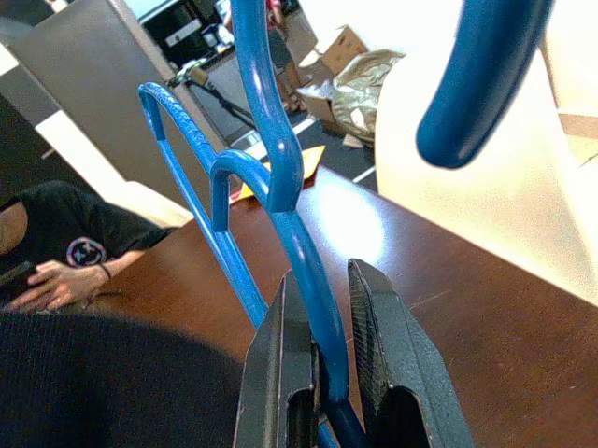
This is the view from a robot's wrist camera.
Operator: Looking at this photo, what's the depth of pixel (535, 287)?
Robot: ~25.2 cm
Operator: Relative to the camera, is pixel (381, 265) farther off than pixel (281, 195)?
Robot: yes
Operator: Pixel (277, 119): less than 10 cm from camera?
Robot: yes
